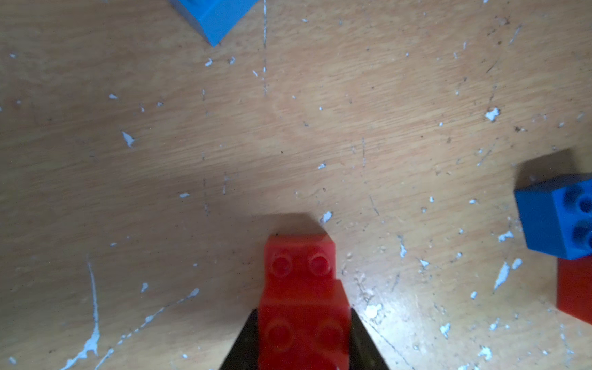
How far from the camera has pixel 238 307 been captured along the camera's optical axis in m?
0.117

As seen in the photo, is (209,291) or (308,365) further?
(209,291)

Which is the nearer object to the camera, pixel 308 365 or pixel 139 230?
pixel 308 365

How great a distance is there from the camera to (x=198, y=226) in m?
0.116

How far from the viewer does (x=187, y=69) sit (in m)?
0.115

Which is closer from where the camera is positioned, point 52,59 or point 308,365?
point 308,365

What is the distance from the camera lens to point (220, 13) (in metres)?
0.103

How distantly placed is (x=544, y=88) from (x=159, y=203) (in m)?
0.210

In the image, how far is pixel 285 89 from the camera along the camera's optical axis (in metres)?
0.117

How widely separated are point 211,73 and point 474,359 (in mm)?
199

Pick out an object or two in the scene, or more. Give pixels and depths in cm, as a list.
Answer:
- light blue brick (211, 6): 9.8 cm

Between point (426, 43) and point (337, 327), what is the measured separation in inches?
5.25

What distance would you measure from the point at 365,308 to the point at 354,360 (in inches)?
2.03

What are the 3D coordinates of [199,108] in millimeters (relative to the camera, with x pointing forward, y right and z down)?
(115, -48, -36)

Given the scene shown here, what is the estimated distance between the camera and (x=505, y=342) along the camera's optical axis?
12.3 cm

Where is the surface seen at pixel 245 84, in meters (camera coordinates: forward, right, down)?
(0.116, -0.025, -0.047)

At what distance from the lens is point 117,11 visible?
0.113m

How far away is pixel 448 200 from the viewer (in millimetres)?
121
